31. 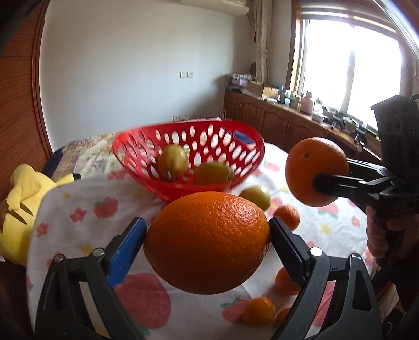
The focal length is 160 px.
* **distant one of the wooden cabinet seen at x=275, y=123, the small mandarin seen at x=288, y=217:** wooden cabinet
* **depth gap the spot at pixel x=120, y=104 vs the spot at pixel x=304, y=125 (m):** 0.4
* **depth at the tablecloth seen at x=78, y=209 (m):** 0.2
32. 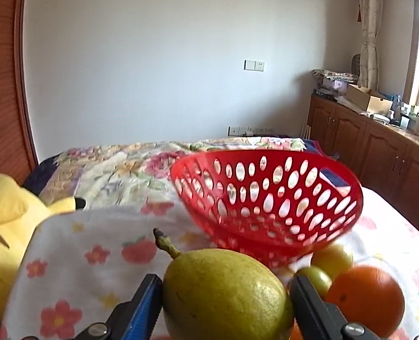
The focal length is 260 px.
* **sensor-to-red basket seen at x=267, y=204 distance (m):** 0.4
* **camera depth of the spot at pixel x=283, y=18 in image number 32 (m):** 1.8
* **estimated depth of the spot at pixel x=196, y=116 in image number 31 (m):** 2.2
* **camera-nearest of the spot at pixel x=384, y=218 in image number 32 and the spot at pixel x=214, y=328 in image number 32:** spot at pixel x=214, y=328 in image number 32
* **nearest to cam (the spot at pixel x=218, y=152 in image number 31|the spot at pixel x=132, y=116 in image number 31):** spot at pixel x=218, y=152 in image number 31
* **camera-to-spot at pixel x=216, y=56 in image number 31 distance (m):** 1.7
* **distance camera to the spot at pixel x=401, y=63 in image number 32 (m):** 1.5
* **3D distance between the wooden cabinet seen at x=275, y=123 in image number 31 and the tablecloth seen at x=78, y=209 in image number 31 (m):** 1.7
